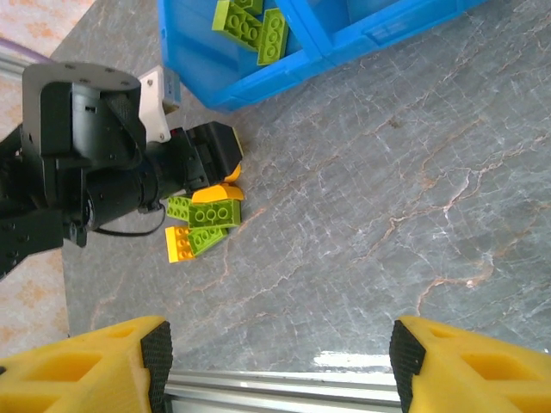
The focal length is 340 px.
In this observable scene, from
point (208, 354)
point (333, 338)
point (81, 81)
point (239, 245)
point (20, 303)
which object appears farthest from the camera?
point (20, 303)

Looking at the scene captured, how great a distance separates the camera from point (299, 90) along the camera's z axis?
1.255ft

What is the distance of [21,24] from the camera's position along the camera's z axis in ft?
2.336

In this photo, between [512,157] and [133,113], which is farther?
[512,157]

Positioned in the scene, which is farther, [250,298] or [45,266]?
[45,266]

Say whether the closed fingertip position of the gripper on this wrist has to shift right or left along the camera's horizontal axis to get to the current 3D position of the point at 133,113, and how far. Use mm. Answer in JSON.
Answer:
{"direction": "left", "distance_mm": 106}

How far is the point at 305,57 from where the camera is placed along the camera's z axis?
314 mm

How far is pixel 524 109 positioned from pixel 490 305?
15.9cm

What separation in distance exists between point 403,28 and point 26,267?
34.08 inches

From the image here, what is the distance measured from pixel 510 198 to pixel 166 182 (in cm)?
29.6

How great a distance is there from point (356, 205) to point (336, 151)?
0.203ft

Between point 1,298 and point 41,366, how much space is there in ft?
2.781

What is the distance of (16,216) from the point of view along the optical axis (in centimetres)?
21.3

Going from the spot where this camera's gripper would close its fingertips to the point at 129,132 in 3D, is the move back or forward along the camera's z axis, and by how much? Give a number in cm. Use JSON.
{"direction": "forward", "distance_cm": 15.4}

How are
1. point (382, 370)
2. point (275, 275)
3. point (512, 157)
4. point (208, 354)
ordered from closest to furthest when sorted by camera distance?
1. point (512, 157)
2. point (382, 370)
3. point (275, 275)
4. point (208, 354)

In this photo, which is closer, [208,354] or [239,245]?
[239,245]

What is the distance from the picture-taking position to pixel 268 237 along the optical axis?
1.328 feet

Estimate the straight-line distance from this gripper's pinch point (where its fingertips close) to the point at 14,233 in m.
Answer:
0.211

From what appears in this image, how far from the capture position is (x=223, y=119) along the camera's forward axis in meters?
0.451

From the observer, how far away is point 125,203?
0.280 meters

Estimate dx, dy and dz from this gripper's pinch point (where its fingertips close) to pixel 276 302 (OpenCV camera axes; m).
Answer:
(-0.003, 0.081, 0.303)

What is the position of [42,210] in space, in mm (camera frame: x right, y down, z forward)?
(-162, 5, 228)

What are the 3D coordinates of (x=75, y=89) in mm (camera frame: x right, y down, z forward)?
(-133, -75, 218)

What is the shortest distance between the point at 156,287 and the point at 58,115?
367 mm

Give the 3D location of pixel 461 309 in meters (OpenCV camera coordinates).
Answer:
(0.156, 0.090, 0.285)

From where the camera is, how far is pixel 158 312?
527 mm

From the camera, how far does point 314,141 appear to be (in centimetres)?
37.0
